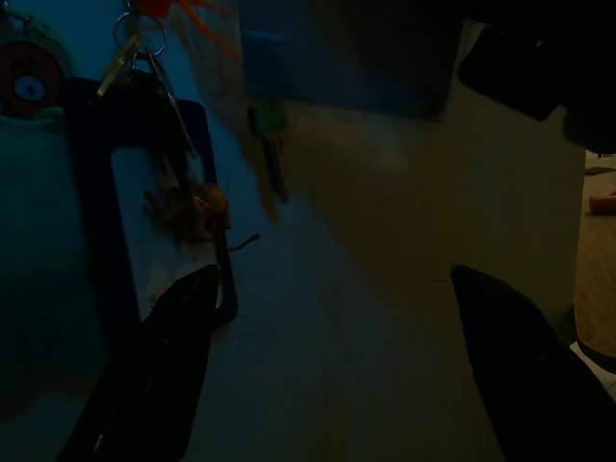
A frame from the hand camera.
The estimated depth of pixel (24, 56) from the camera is 11.8 cm.
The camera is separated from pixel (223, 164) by 17.4 cm.
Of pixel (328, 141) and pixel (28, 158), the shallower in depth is pixel (28, 158).
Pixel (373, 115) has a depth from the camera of 22.5 cm.
